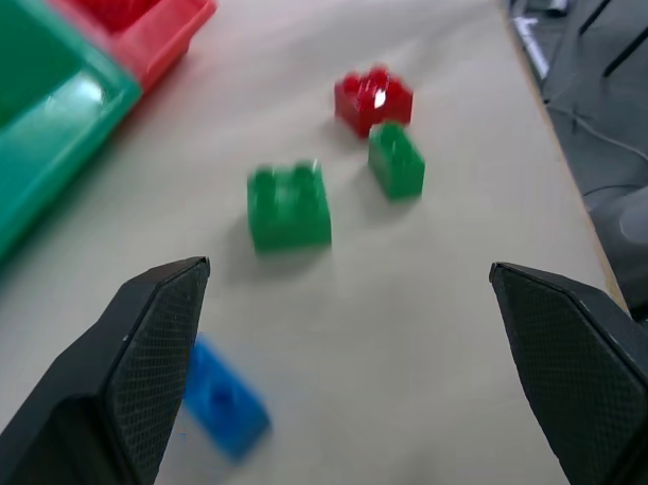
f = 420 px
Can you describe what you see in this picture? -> Your two dark gripper fingers are over a pale table with a few colourful toy bricks on it, and green and red plastic containers sit at the upper left.
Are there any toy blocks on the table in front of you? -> Yes, there are.
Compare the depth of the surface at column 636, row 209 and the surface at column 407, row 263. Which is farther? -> Of the pair the surface at column 636, row 209 and the surface at column 407, row 263, the one farther out is the surface at column 636, row 209.
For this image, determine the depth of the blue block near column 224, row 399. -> In camera coordinates, the blue block near column 224, row 399 has a depth of 113 mm.
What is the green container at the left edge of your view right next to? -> A red container.
